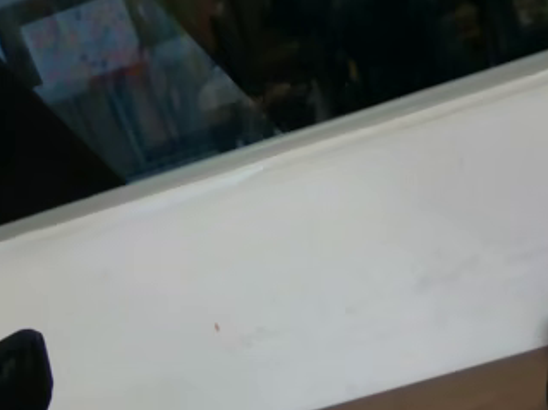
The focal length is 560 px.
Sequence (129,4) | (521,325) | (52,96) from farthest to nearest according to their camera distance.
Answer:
1. (521,325)
2. (52,96)
3. (129,4)

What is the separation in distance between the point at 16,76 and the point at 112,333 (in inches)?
13.73

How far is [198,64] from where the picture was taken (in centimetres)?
65.7

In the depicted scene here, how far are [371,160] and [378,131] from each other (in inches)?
1.43

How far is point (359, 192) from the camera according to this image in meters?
0.68

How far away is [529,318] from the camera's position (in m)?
0.73

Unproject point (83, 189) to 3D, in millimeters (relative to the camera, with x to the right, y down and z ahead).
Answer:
(-242, -21, 719)

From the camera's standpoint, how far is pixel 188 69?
0.66 meters

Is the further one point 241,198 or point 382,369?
point 382,369

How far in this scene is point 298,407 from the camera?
79.2cm

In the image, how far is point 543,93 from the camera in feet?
2.05

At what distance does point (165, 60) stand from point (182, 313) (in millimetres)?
322

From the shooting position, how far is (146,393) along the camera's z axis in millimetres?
789

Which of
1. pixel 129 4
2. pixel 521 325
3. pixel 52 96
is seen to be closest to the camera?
pixel 129 4

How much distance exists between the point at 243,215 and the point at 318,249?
4.10 inches

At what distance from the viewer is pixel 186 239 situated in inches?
27.69

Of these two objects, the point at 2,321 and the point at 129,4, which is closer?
the point at 129,4

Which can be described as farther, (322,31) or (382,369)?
(382,369)

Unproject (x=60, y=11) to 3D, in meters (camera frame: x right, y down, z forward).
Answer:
(-0.246, -0.225, 0.637)

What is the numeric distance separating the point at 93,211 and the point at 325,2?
0.38 m

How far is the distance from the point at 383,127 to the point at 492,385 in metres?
0.36

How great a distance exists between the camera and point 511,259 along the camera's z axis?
0.70 m

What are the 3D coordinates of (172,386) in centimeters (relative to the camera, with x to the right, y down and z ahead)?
(-13.7, 24.7, 78.5)
